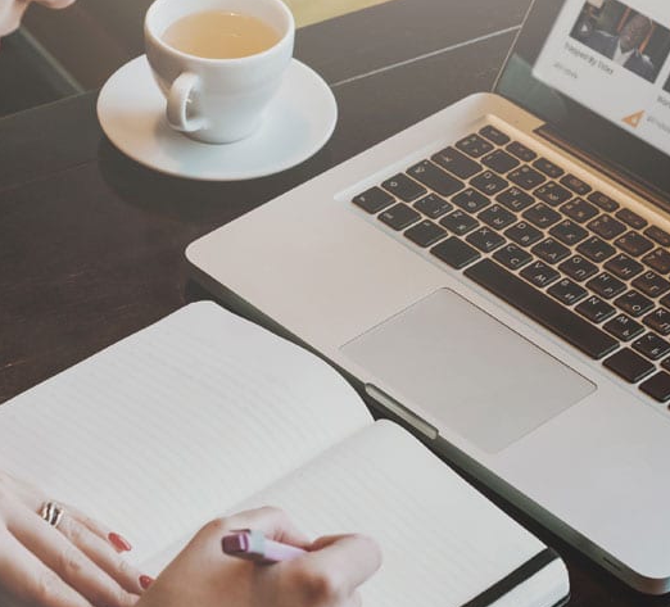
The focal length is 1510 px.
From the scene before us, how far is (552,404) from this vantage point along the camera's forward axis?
84 centimetres

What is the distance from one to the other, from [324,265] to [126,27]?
34.2 inches

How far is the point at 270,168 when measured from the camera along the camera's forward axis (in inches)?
39.3

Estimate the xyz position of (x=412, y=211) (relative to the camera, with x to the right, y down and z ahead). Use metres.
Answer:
(0.05, -0.06, 0.97)

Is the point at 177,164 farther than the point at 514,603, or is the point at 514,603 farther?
the point at 177,164

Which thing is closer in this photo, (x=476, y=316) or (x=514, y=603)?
(x=514, y=603)

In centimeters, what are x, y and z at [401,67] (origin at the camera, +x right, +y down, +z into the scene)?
(5, -17, 112)

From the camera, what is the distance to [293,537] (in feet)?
2.36

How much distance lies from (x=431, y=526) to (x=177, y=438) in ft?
0.48

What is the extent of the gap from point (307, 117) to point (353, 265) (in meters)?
0.16

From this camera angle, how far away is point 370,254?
0.94 m

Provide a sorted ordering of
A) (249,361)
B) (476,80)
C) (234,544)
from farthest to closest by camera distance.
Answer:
(476,80) → (249,361) → (234,544)

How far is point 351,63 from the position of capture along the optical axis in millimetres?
1121

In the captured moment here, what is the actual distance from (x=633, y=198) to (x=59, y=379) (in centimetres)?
39

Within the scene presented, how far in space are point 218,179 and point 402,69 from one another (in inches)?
7.7

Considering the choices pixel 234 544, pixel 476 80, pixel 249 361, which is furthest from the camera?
pixel 476 80

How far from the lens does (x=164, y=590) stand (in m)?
0.69

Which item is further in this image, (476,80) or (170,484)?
(476,80)

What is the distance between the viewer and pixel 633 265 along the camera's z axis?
0.93 meters

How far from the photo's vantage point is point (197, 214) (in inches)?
38.7

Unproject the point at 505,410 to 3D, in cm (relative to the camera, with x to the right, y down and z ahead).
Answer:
(9, 6, 84)

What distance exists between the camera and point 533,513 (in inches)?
31.1

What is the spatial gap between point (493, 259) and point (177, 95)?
0.23 metres
